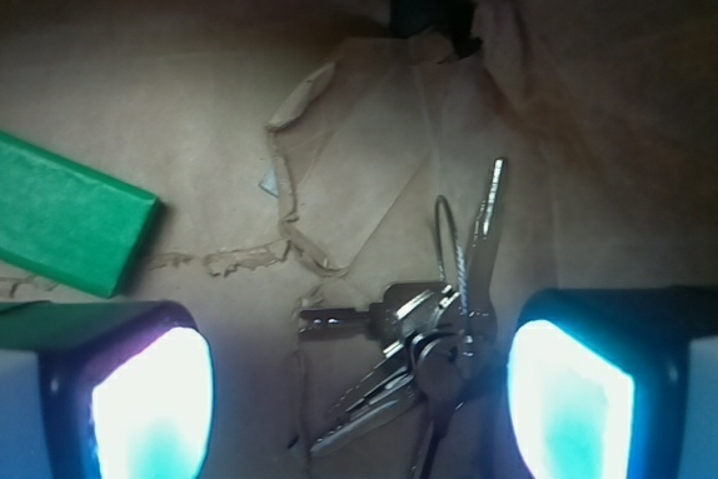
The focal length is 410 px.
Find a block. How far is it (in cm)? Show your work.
Position in the image: (49, 215)
Edges: (19, 265), (64, 158)
Size in the image = sqrt((64 - 19)^2 + (265 - 158)^2) = 116 px
Actual size ≈ 2.9 cm
Distance from the camera = focal length * actual size / size in the image = 410 * 2.9 / 116 = 10.2 cm
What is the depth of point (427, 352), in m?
0.123
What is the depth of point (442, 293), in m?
0.130
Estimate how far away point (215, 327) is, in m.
0.119
